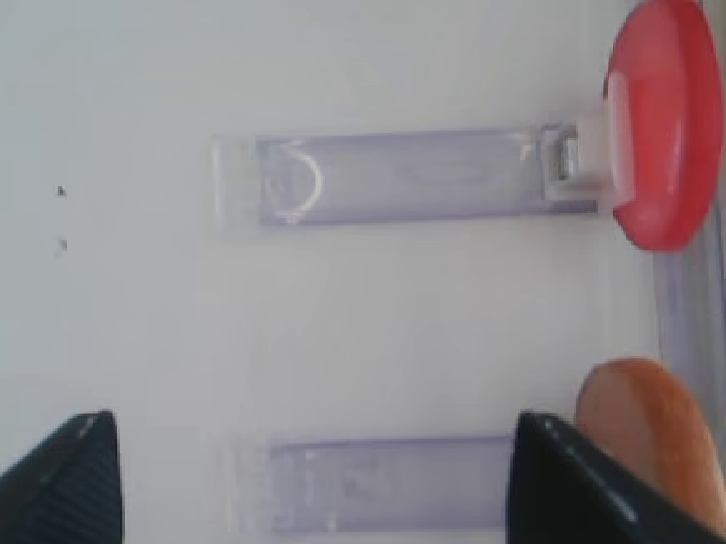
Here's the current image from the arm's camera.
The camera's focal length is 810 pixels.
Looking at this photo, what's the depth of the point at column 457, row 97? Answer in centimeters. 32.1 cm
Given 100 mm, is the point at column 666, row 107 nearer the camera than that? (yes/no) No
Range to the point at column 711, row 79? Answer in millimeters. 241 mm
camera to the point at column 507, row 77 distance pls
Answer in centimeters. 32.2 cm
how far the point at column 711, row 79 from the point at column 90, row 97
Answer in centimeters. 22.0 cm
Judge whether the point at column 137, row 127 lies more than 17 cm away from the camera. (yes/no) Yes
